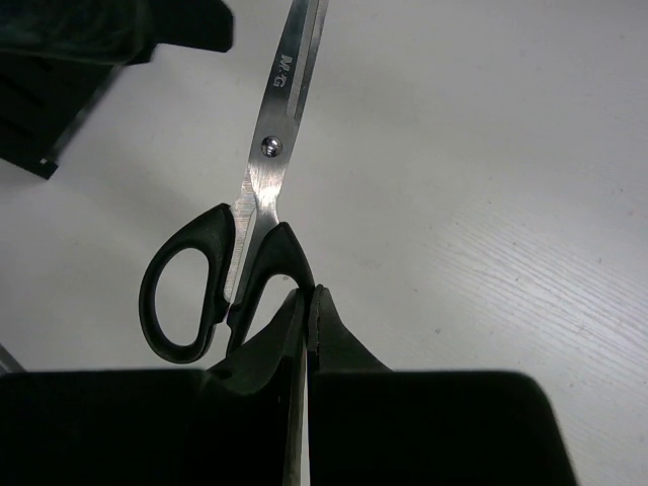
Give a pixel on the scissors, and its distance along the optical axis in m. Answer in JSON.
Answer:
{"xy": [259, 187], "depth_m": 0.138}

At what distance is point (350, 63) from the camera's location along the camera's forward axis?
0.379 metres

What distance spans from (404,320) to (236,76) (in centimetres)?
28.9

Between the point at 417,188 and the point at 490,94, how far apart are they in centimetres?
10.6

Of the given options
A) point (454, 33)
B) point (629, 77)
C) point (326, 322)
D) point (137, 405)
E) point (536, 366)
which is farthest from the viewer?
point (454, 33)

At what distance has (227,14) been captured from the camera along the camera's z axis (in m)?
0.145

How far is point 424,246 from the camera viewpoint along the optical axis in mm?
321

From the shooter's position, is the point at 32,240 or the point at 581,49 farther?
the point at 32,240

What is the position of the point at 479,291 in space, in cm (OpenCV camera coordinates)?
(11.7, 3.5, 30.4)

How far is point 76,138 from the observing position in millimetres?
423

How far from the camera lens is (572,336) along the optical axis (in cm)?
28.3

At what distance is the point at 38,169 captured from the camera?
401 millimetres

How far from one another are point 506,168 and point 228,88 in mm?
274

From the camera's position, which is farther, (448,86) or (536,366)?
(448,86)

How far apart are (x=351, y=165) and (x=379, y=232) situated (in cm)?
6.6

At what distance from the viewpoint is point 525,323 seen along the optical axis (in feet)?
0.956

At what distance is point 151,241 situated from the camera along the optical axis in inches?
14.66

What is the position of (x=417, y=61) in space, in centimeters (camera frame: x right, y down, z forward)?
(8.4, -17.0, 36.6)
